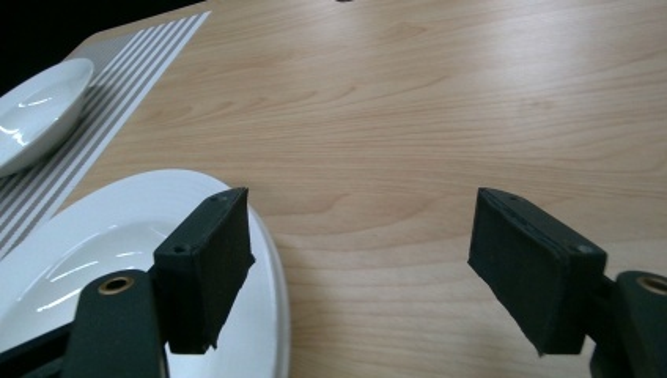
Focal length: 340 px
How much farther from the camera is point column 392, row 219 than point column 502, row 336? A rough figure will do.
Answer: Approx. 0.05 meters
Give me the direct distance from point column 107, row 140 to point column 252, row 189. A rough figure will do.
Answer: Approx. 0.22 meters
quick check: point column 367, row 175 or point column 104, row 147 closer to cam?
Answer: Point column 367, row 175
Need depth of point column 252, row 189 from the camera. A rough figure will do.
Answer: Approx. 0.23 meters
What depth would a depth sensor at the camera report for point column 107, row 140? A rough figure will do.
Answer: Approx. 0.35 meters
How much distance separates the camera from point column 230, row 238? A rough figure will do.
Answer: Approx. 0.08 meters
